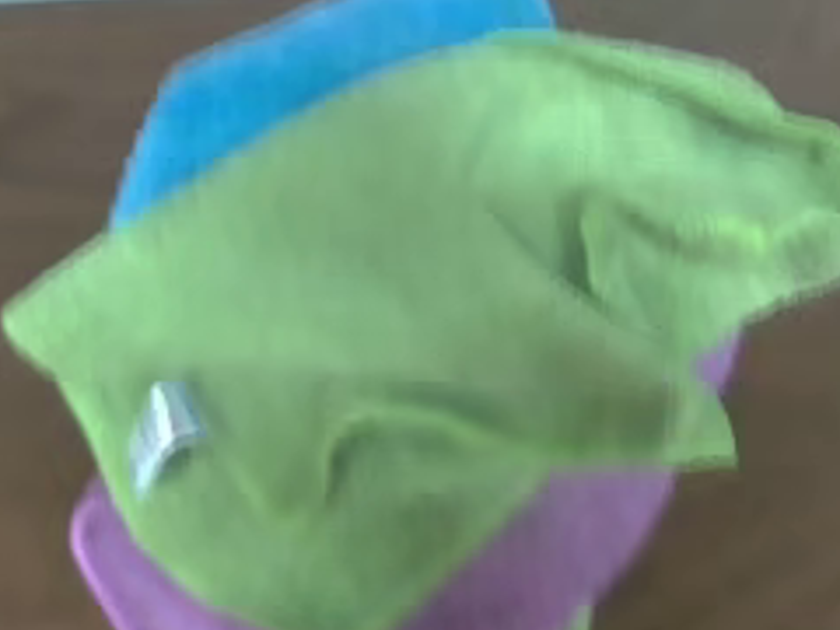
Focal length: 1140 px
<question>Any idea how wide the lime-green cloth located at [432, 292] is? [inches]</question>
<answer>I'd put it at 5 inches.</answer>
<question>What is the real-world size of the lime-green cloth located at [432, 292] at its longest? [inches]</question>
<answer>Maybe 10 inches.</answer>
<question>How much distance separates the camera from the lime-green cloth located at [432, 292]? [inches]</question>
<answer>12 inches from the camera.</answer>
